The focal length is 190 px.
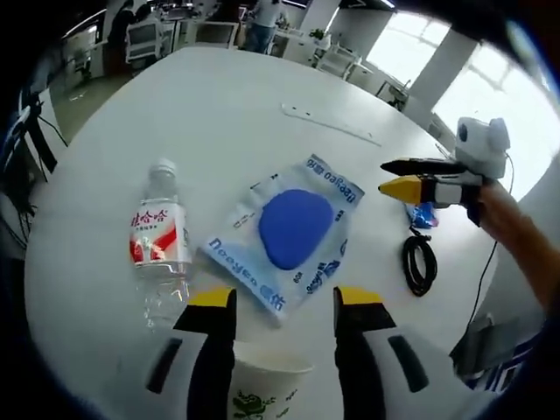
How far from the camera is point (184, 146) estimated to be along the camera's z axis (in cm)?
22.5

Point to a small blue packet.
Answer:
(423, 214)

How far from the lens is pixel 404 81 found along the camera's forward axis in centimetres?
213.4

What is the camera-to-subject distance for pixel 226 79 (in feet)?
1.25

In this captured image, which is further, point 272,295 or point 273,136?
point 273,136

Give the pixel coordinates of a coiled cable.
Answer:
(420, 265)

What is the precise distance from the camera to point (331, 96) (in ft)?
1.72

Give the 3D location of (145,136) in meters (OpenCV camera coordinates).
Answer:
(-0.218, -0.112, 0.210)

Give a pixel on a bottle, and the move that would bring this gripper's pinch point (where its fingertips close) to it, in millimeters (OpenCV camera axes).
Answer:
[158, 247], offset (-87, -23, -18)

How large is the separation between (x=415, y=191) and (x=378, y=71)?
13.542ft

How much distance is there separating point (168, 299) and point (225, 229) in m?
0.09

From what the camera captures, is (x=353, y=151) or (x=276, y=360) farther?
(x=353, y=151)

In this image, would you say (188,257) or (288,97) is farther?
(288,97)

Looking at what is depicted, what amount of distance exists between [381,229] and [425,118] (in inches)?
63.10

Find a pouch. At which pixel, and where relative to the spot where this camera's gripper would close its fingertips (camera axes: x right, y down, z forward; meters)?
(291, 232), offset (0.010, -0.024, 0.076)

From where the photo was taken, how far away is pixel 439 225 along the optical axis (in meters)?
0.36

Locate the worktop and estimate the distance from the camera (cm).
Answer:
(210, 105), 29.5 cm

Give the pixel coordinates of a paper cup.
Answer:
(265, 387)

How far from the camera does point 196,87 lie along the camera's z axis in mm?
322

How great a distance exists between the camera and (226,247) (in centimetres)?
16.3

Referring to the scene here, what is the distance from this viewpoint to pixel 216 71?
15.68 inches

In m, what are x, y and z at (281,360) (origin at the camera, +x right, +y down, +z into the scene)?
(-0.004, 0.146, 0.133)

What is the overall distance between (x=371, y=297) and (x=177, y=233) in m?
0.14
